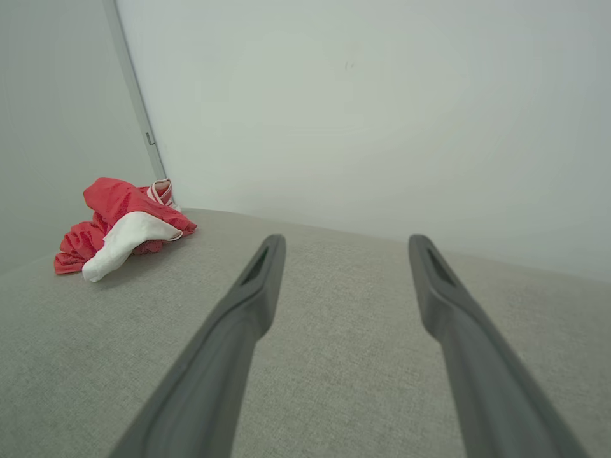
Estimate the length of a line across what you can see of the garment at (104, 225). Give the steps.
Actual size ~ 19.4 cm
Opposite edges: (60, 247), (170, 194)
Size in the image = sqrt((170 - 60)**2 + (247 - 194)**2) = 122 px
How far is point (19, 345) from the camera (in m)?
0.29
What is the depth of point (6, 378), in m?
0.26
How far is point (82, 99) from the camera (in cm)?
74.9
